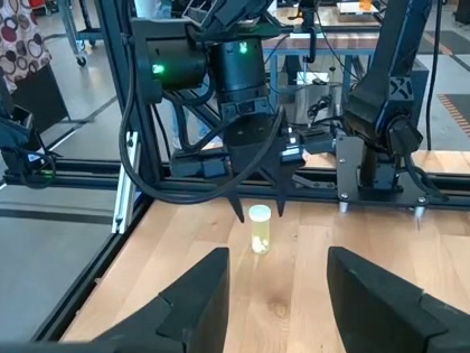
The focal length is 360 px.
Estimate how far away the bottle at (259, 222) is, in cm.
47.0
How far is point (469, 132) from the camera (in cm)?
251.4
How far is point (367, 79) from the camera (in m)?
0.468
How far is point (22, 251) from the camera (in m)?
0.500
